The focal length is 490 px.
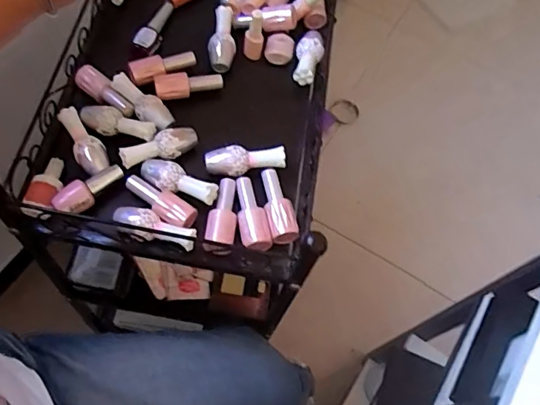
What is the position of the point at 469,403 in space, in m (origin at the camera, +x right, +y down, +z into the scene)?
(0.219, 0.223, 0.565)

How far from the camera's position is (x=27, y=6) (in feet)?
1.434

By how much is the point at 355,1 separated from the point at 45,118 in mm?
1256

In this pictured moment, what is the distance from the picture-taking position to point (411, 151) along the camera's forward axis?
4.360 ft

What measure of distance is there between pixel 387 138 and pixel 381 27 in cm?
44.0

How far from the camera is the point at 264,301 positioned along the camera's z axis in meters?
0.781

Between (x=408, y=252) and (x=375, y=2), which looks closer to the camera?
(x=408, y=252)

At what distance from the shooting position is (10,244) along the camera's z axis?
994 mm

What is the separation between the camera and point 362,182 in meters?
1.357

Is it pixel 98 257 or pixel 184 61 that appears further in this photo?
pixel 98 257

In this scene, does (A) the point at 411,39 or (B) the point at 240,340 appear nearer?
(B) the point at 240,340

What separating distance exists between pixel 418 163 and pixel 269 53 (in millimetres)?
772

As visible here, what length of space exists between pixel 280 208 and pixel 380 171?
2.791 ft

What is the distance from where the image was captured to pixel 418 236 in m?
1.362

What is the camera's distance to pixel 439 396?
2.018ft

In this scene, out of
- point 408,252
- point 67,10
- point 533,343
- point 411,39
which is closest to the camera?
point 533,343

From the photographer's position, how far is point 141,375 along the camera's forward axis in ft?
1.830

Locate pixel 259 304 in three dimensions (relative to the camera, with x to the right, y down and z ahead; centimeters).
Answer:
(-1.8, 16.1, 77.8)

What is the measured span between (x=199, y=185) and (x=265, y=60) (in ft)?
0.761

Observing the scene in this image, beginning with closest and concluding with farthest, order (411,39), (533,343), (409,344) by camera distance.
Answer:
(533,343)
(409,344)
(411,39)

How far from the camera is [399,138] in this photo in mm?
1333

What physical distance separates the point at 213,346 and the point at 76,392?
184mm

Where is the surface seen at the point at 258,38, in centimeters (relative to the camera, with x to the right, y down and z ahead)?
(-1.6, -21.2, 64.8)
